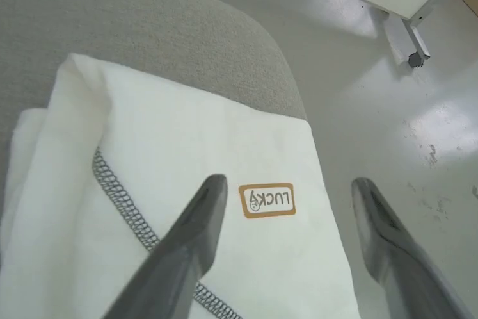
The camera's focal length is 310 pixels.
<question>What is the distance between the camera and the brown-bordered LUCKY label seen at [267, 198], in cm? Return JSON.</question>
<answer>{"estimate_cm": 20}</answer>
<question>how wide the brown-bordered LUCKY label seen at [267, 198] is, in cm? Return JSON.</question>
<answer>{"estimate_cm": 2}</answer>
